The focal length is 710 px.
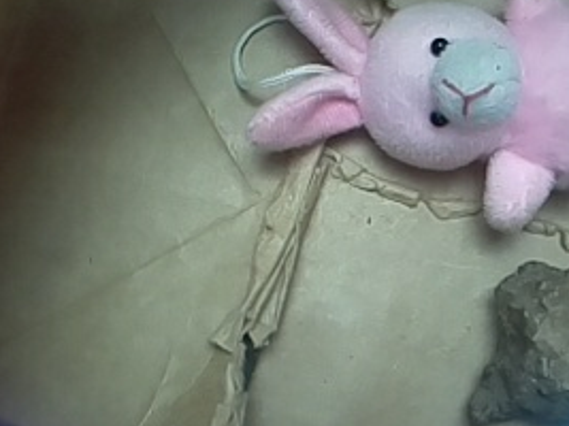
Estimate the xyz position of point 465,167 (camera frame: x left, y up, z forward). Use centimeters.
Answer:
(-4.5, 1.1, 17.4)

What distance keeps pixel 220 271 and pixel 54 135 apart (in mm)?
57

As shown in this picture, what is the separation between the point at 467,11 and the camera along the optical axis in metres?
0.152

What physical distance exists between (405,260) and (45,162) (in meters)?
0.096

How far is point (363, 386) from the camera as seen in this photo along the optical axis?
170 mm

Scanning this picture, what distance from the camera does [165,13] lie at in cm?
18.4

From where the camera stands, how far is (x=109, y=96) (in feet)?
0.601

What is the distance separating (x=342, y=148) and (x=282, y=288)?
1.53 inches

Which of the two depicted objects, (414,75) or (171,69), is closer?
(414,75)

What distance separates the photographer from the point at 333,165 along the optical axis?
0.176 metres

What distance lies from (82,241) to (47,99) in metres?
0.039

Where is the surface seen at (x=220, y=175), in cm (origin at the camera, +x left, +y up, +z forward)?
(1.6, 0.9, 17.8)

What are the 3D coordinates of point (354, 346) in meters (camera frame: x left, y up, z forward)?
(-0.017, -0.032, 0.171)

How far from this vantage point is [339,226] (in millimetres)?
175

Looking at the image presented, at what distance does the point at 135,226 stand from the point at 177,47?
0.048 meters

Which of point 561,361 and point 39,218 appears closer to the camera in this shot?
point 561,361

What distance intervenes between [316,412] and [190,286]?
0.043m

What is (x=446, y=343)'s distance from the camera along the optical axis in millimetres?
170

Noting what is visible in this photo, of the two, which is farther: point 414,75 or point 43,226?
point 43,226

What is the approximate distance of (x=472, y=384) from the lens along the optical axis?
0.554 ft

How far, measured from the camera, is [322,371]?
0.561ft
